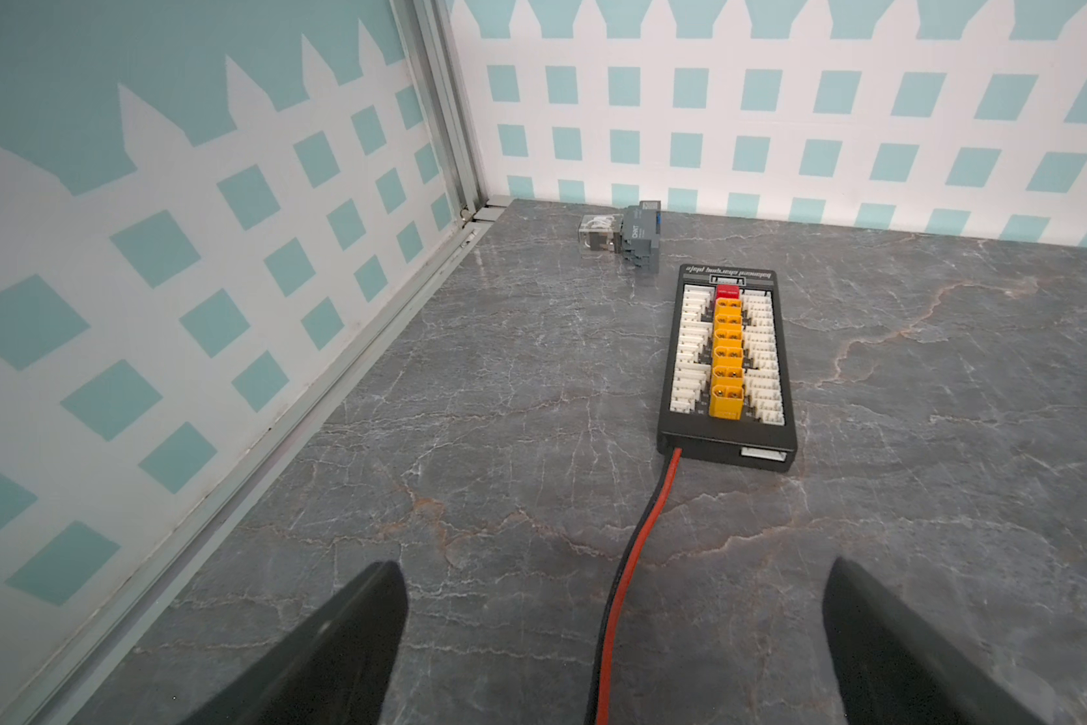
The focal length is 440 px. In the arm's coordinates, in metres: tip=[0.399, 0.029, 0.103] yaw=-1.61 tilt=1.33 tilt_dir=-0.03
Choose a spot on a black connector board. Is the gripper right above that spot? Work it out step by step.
Black connector board: at (727, 361)
Going straight down, the gripper lands at: (615, 704)
Gap right in the image ≈ 0.062 m
Gap up in the image ≈ 0.133 m
Image right, in the arm's axes = (cos(yaw), sin(yaw)) = (cos(-1.61), sin(-1.61)) = (-0.039, -0.999)
Image up, in the arm's axes = (-sin(yaw), cos(yaw)) = (0.999, -0.039)
Move = gap right × image right + gap up × image up = 0.062 × (-0.039, -0.999) + 0.133 × (0.999, -0.039) = (0.130, -0.067) m
Goal = tip + move = (0.399, 0.029) + (0.130, -0.067) = (0.529, -0.038) m
Distance to move = √(0.130² + (-0.067)²) = 0.146 m
Lined up (within 0.02 m)? 0.146 ≥ 0.02, so no
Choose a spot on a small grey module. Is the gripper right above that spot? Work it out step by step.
Small grey module: at (637, 237)
Going straight down, the gripper lands at: (615, 704)
Gap right in the image ≈ 0.021 m
Gap up in the image ≈ 0.265 m
Image right, in the arm's axes = (cos(yaw), sin(yaw)) = (cos(-1.61), sin(-1.61)) = (-0.039, -0.999)
Image up, in the arm's axes = (-sin(yaw), cos(yaw)) = (0.999, -0.039)
Move = gap right × image right + gap up × image up = 0.021 × (-0.039, -0.999) + 0.265 × (0.999, -0.039) = (0.264, -0.031) m
Goal = tip + move = (0.399, 0.029) + (0.264, -0.031) = (0.663, -0.002) m
Distance to move = √(0.264² + (-0.031)²) = 0.266 m
Lined up (within 0.02 m)? 0.266 ≥ 0.02, so no
